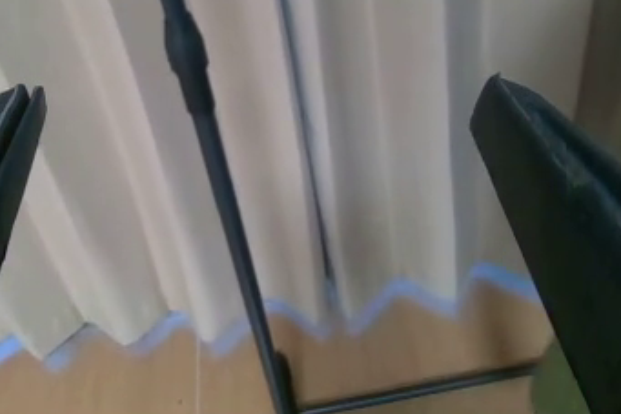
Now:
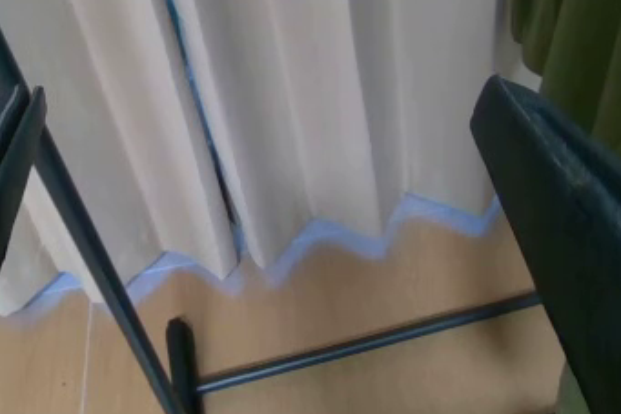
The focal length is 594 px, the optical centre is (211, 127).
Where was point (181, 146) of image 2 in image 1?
[303, 221]
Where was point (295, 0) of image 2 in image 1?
[408, 116]
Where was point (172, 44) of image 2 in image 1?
[309, 148]
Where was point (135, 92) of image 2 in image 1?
[273, 178]
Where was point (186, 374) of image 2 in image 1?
[288, 402]
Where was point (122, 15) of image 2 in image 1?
[273, 125]
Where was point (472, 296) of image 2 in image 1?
[533, 351]
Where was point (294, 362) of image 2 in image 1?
[379, 398]
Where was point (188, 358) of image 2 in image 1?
[288, 388]
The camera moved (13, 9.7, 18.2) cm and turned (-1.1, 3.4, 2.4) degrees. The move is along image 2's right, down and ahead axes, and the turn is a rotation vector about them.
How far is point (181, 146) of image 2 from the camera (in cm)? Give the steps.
Same point in image 1: (303, 221)
Lens distortion: small
Corrected for the turn = (303, 221) rotated by (1.1, -3.4, -2.4) degrees = (271, 206)
Disparity in x = 271 − 181 = 90 px
Pixels from centre = 271 − 211 = 60 px
Depth = (focal length × move right − pixels from centre × move ahead) ÷ disparity = (594 × 13 − 60 × 18.2) ÷ 90 = (7722 − 1092) ÷ 90 = 6630 ÷ 90 = 73.7 cm
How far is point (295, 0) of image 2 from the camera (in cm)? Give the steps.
Same point in image 1: (408, 116)
Lens distortion: small
Corrected for the turn = (408, 116) rotated by (1.1, -3.4, -2.4) degrees = (369, 98)
Disparity in y = 98 − 0 = 98 px
Pixels from centre = 98 − 127 = -29 px
Depth = (focal length × move down − pixels from centre × move ahead) ÷ disparity = (594 × 9.7 − (-29) × 18.2) ÷ 98 = (5761.8 − (-527.8)) ÷ 98 = 6289.6 ÷ 98 = 64.2 cm
